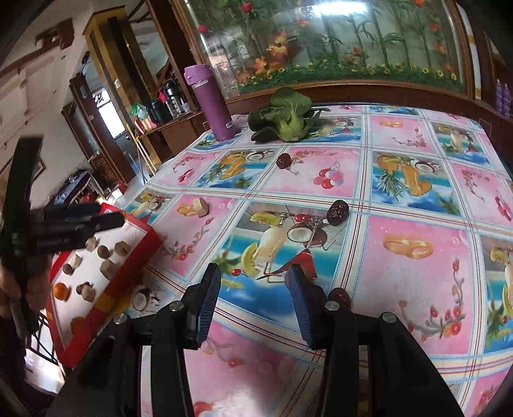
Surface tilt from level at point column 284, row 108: 62°
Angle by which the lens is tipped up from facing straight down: 51°
